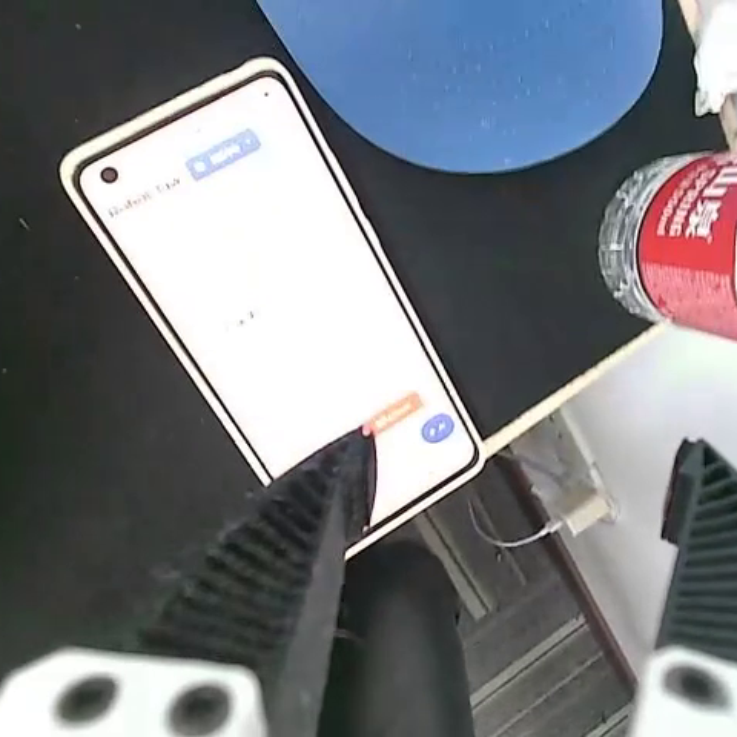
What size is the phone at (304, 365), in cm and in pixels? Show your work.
True size ≈ 16.1 cm
Endpoints: (163, 104), (388, 518)
Size in the image = √((388 - 163)² + (518 - 104)²) = 471 px
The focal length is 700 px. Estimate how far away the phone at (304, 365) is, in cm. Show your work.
Depth = focal length × true size / size in the image = 700 × 16.1 / 471 = 23.9 cm
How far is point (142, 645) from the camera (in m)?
0.084
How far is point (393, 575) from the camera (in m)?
0.739
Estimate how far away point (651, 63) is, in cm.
25.0
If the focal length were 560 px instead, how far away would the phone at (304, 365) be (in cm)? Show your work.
Depth = focal length × true size / size in the image = 560 × 16.1 / 471 = 19.1 cm
